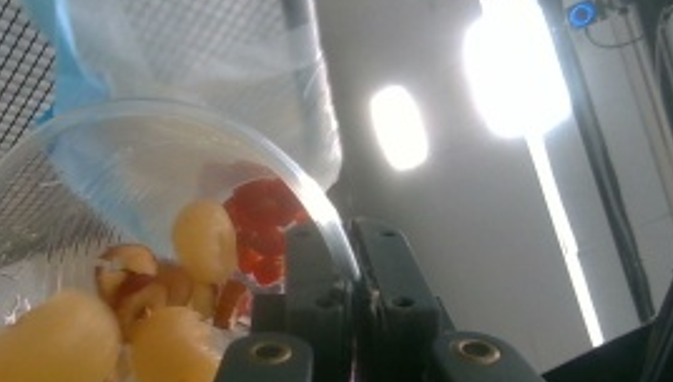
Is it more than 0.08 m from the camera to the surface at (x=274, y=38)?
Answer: Yes.
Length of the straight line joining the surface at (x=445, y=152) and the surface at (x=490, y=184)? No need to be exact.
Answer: 0.2 m.
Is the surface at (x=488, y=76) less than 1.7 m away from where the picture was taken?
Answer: No.
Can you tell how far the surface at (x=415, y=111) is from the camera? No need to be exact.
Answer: 2.4 m.
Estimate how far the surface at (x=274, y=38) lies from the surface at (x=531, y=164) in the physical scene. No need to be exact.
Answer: 2.2 m.
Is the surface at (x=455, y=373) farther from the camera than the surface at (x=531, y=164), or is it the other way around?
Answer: The surface at (x=531, y=164).
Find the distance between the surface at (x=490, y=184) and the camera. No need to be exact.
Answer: 2.3 m.
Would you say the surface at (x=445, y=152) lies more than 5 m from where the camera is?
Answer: No.
